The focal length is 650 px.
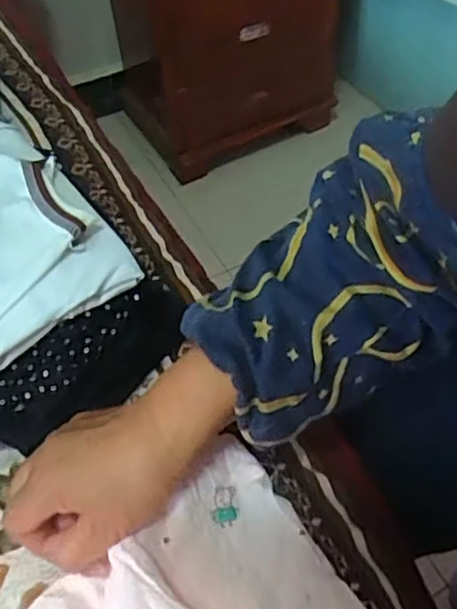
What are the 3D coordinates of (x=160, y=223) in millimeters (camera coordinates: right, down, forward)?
(-62, -75, 592)

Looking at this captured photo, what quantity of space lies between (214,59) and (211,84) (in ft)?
0.186

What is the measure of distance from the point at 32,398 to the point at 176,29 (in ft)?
2.961

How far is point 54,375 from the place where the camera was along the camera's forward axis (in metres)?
0.406

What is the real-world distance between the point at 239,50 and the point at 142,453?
101.7cm

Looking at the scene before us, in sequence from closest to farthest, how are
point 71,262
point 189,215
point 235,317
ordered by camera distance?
point 235,317
point 71,262
point 189,215

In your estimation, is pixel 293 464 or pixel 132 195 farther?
pixel 132 195

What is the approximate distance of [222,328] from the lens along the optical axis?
14.28 inches

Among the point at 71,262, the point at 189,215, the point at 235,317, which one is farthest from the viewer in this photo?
the point at 189,215

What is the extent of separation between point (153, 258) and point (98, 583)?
25.9cm

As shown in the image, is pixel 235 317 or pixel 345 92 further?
pixel 345 92

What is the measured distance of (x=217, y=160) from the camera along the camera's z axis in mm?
1322

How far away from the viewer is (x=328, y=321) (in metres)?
0.364

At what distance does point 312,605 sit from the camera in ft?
1.259

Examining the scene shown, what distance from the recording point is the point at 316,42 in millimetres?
1268

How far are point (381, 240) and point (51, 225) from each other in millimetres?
214

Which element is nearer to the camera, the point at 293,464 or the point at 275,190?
the point at 293,464

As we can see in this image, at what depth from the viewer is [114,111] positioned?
1.421 m

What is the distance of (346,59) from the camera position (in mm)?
1337

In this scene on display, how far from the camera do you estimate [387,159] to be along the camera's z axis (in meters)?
0.355

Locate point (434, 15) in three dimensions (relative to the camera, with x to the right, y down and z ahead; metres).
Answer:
(0.375, -0.524, 1.131)

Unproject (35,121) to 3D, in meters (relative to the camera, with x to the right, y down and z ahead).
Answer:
(-0.199, -0.189, 0.652)

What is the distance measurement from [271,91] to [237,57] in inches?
4.83
